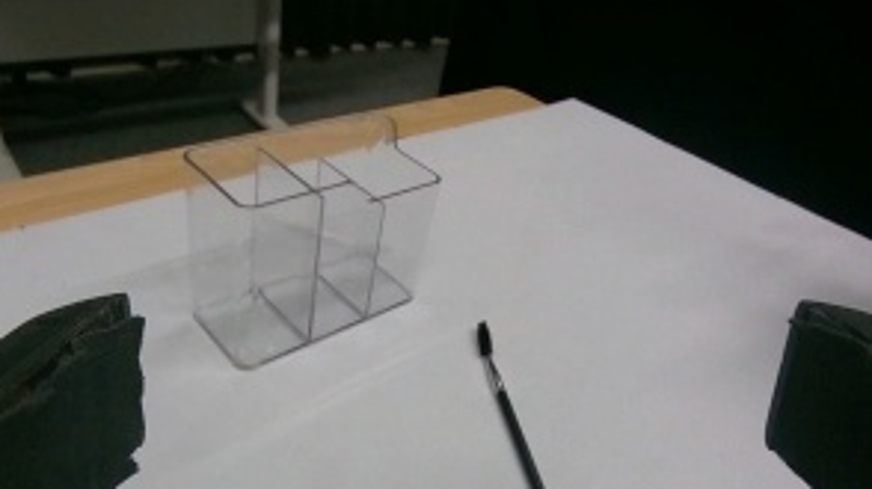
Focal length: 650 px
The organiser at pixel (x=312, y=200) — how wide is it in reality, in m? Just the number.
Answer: 0.136
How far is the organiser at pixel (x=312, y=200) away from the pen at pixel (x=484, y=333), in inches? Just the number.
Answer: 5.6
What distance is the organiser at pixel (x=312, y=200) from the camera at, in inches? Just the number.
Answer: 11.9
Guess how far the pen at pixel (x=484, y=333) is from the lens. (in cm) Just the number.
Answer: 38.7
